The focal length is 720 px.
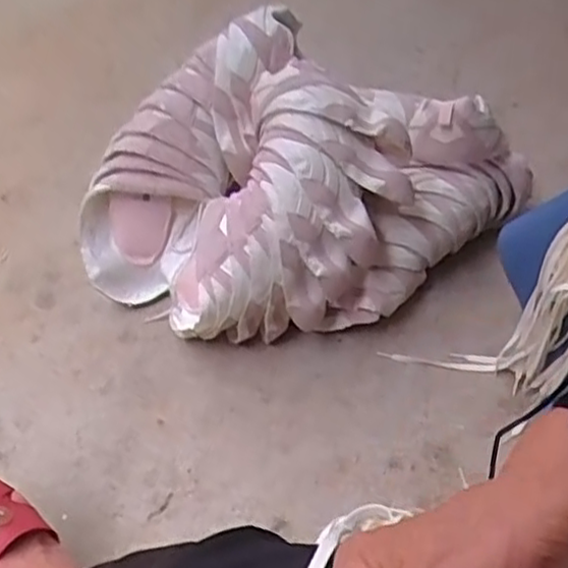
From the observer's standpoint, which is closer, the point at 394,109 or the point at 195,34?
the point at 394,109

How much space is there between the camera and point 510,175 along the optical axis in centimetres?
99.9

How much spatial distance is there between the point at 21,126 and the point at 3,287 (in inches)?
21.39

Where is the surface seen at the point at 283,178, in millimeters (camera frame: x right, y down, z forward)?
(0, -120, 819)

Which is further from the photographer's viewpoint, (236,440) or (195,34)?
(195,34)

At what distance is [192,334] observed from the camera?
901mm

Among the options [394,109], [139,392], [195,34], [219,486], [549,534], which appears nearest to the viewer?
[549,534]

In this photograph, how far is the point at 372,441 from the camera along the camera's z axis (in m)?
0.83

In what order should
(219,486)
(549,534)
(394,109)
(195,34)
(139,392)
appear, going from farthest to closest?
(195,34) > (394,109) > (139,392) > (219,486) > (549,534)

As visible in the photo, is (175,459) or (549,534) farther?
(175,459)

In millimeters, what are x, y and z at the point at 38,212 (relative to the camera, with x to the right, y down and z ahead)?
(-381, -111, 1125)

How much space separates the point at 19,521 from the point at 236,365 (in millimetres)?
329

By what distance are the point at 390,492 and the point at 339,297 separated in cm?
24.3

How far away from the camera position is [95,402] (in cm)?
90.6

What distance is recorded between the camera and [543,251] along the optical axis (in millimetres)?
802

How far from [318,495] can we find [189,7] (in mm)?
1110

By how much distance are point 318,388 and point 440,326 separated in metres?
0.18

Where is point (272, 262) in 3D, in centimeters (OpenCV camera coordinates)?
(-1.3, -2.5, 82.9)

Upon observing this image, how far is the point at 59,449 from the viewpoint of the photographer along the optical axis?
866 millimetres

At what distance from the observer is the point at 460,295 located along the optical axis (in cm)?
98.2

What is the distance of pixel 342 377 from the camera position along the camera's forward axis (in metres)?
0.90

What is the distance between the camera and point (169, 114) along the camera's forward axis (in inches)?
36.99

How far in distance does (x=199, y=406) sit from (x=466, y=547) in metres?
0.65
